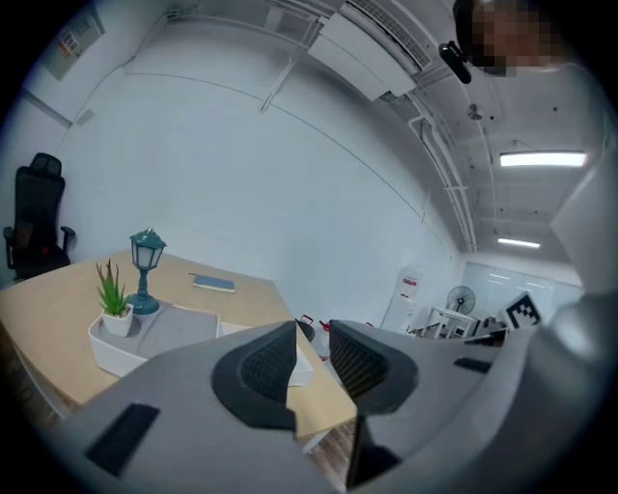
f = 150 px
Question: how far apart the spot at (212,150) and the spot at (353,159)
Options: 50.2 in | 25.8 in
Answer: 50.2 in

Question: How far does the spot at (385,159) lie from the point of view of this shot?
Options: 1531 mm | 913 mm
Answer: 1531 mm

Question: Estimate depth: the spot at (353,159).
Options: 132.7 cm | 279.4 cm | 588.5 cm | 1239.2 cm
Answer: 132.7 cm

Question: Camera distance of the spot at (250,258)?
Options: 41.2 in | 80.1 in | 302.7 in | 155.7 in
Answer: 41.2 in

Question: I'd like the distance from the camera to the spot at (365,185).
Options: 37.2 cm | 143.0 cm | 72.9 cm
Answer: 143.0 cm

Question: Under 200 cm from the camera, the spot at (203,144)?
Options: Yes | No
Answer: Yes

